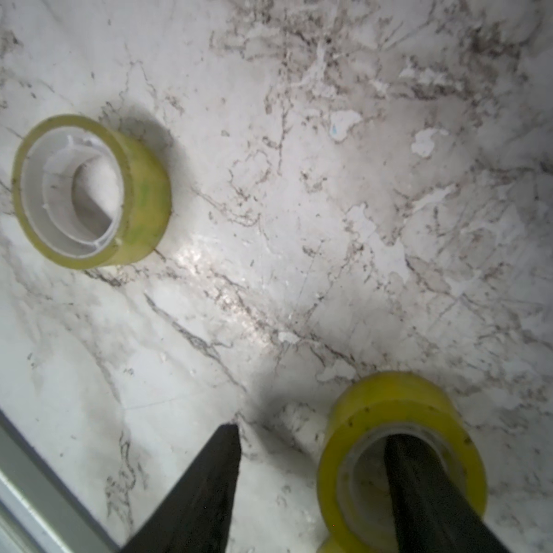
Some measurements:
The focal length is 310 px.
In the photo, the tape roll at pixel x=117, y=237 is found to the left of the gripper.
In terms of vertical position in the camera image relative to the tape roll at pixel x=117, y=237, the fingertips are further down.
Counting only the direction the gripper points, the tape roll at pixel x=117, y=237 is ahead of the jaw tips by 2 cm.
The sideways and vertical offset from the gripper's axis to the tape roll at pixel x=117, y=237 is 6 cm to the left and 6 cm up.
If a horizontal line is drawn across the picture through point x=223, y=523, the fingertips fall above it.
